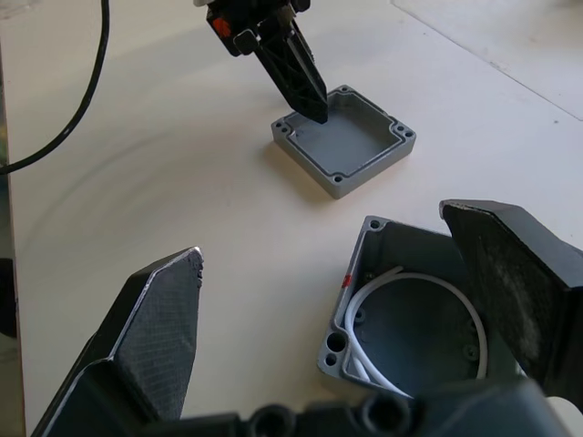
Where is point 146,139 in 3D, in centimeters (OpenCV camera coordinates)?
(-12.3, -6.4, 29.9)

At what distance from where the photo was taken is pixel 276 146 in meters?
0.287

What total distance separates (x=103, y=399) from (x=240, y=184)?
8.38 inches

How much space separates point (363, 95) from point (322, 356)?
0.224 m

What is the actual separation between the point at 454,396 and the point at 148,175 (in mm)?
272

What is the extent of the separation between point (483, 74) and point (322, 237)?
222 mm

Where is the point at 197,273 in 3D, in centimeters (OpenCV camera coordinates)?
(-2.7, 1.7, 10.3)

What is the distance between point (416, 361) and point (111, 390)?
6.42 inches

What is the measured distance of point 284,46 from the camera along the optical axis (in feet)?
0.759

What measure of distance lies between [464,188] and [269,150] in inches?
5.75

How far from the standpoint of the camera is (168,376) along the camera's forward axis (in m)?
0.074

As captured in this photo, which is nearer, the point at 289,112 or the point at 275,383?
the point at 275,383

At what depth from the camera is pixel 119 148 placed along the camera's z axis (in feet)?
0.967

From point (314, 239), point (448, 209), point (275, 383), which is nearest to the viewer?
point (448, 209)

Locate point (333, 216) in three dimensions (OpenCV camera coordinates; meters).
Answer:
(0.029, 0.000, 0.245)

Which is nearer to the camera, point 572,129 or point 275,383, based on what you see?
point 275,383

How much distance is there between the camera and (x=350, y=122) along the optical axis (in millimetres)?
288

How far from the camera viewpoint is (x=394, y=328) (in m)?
0.193

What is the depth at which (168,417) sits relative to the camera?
7.1cm

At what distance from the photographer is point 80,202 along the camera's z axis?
0.265 m

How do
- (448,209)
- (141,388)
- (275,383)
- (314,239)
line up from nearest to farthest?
1. (141,388)
2. (448,209)
3. (275,383)
4. (314,239)

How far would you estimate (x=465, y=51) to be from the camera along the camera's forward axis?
0.337 metres
